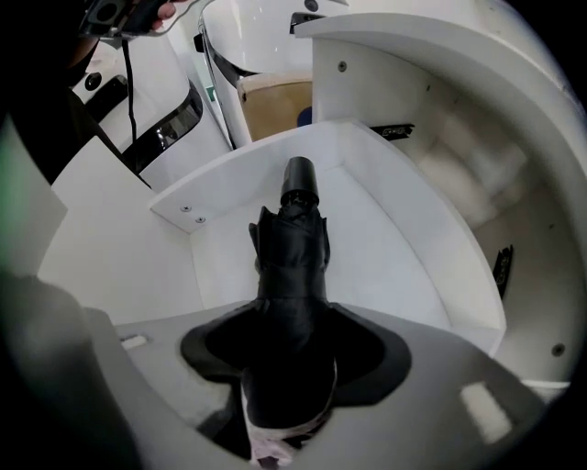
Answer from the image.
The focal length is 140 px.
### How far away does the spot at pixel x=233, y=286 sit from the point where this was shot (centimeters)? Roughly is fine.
approximately 16 cm

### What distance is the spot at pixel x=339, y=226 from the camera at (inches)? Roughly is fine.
approximately 7 in

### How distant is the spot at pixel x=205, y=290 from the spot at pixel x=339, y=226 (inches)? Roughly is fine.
approximately 8 in

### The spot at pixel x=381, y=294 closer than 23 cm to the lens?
yes

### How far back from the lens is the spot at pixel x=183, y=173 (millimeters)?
approximately 370 mm

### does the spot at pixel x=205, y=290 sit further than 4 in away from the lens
yes

